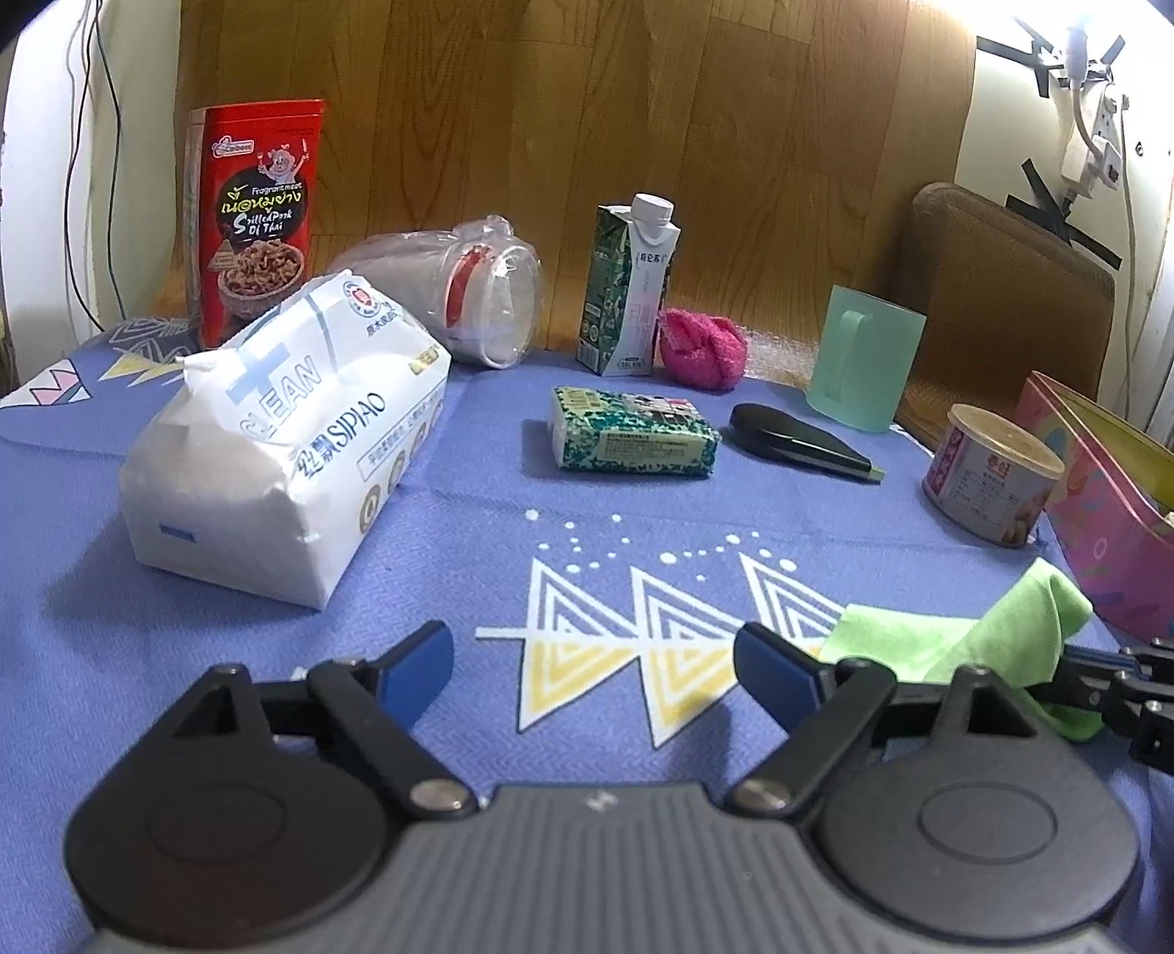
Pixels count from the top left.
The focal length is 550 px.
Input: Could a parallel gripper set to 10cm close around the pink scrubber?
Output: yes
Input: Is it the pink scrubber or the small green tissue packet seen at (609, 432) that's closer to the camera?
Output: the small green tissue packet
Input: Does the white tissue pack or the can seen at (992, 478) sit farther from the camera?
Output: the can
